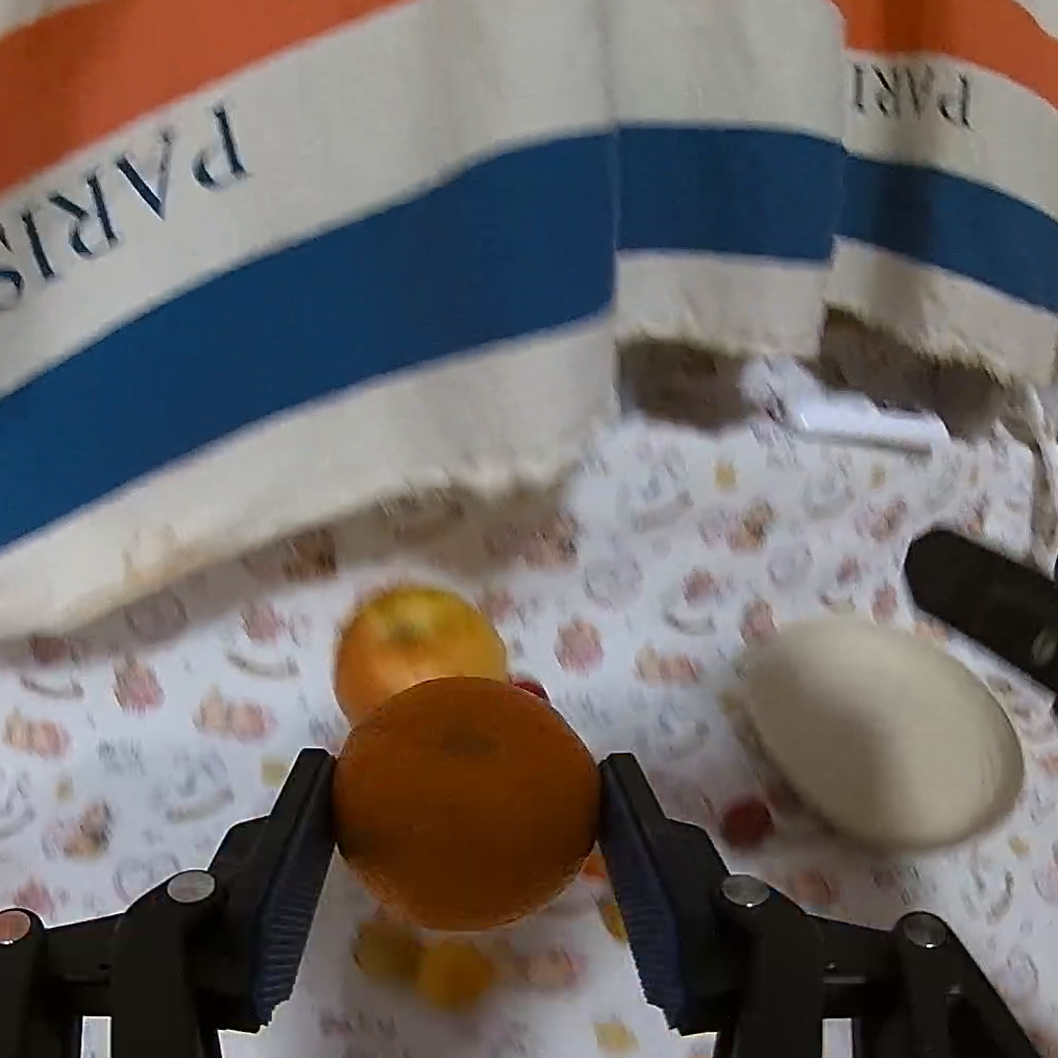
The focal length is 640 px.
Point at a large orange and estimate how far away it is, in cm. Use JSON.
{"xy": [466, 790], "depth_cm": 10.2}
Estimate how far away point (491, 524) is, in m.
0.342
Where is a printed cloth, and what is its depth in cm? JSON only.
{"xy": [49, 777], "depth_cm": 31.7}
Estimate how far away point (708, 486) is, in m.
0.350
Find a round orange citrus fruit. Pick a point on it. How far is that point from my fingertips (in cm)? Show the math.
Where the fingertips would meet: pixel (458, 767), depth ≈ 13.1 cm
Round orange citrus fruit: pixel (409, 635), depth ≈ 30.3 cm
Ahead = object depth - fingertip depth = 30.3 - 13.1 = 17.2 cm
Right of the fingertips ≈ -2.4 cm
Down from the fingertips ≈ -1.8 cm
Total distance = √(ahead² + right² + down²) = √(17.2² + (-2.4)² + (-1.8)²) = 17.5 cm
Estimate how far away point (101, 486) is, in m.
0.231
